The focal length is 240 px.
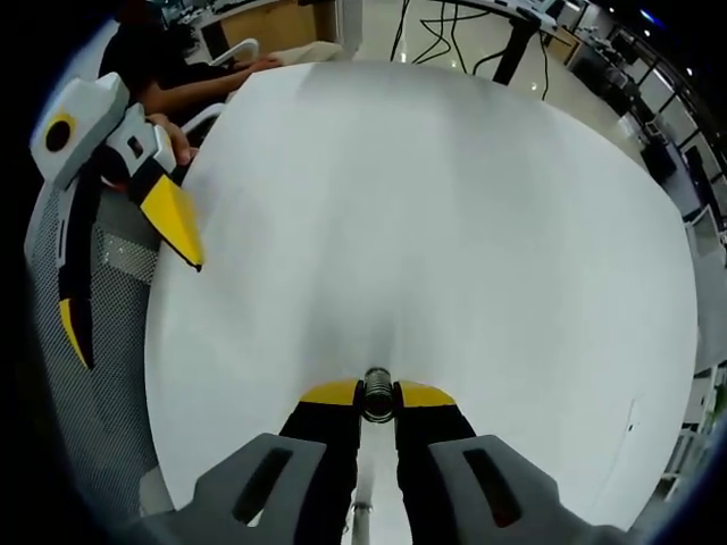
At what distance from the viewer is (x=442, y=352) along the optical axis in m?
0.15

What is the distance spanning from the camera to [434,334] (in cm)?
15.7

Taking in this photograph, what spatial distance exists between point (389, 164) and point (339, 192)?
5.0cm

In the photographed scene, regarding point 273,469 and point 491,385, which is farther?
point 491,385

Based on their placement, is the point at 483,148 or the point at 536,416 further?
the point at 483,148

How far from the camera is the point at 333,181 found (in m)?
0.18

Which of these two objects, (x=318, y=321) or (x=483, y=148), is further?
(x=483, y=148)

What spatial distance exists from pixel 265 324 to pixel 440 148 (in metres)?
0.21

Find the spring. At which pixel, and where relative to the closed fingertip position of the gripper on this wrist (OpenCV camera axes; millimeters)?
(378,400), offset (-1, -3, -22)

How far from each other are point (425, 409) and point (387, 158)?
7.43 inches

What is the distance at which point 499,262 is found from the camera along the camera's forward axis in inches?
6.66

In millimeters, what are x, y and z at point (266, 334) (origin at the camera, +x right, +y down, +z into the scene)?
(-75, 41, 156)

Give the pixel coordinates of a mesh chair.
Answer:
(115, 376)

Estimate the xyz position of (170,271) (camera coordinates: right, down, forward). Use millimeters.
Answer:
(-187, -4, 166)

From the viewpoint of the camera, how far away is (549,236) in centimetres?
17.6

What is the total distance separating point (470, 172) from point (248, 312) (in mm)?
219

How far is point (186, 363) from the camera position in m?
0.15

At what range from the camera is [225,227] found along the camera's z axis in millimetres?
175

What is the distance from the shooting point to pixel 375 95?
213mm
